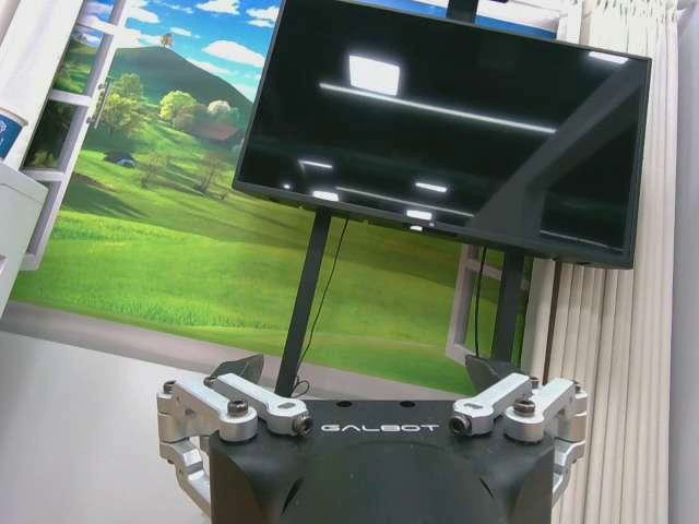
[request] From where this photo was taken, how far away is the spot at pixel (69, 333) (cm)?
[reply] 116.2 centimeters
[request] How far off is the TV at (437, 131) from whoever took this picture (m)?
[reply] 1.045 meters
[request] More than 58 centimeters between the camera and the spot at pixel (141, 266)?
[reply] yes
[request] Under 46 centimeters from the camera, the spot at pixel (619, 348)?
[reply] no
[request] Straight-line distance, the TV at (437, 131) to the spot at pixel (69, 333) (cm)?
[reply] 111.4 centimeters
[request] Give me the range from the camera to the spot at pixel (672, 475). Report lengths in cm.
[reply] 105.3 centimeters
